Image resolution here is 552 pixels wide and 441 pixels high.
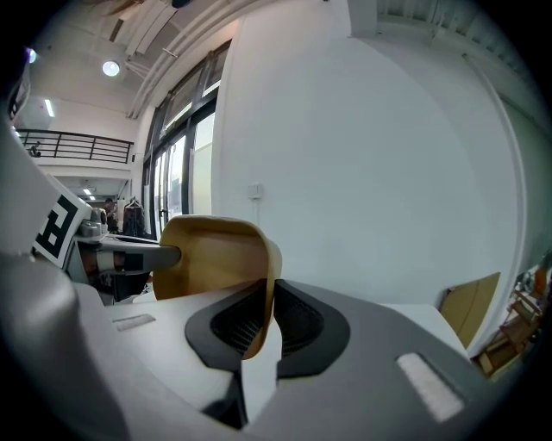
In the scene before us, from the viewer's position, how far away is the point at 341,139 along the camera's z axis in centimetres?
51.1

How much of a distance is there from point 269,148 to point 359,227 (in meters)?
0.60

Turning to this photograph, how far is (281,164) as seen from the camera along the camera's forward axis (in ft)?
2.12

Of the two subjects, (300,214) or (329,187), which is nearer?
(329,187)

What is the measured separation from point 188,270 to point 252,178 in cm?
64.4

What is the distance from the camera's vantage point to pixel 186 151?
149.3 cm

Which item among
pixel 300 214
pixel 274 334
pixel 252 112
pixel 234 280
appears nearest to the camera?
pixel 234 280

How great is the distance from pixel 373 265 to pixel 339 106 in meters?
0.78

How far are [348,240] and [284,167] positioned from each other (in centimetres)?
46.8

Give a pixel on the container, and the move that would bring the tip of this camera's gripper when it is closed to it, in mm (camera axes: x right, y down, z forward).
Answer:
(211, 258), offset (-72, -1, 43)

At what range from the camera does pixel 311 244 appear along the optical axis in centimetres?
60.7

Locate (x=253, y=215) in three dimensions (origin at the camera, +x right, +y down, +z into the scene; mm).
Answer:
(-125, -9, 739)

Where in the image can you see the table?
(414,314)

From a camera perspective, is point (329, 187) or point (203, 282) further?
point (329, 187)

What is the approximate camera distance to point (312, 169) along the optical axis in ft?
1.91

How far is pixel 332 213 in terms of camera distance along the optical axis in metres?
0.56

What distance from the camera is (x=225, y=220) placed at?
134 mm

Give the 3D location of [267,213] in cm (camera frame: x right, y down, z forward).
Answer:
(-3.8, -2.3, 69.8)

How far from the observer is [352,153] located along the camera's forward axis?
0.50m
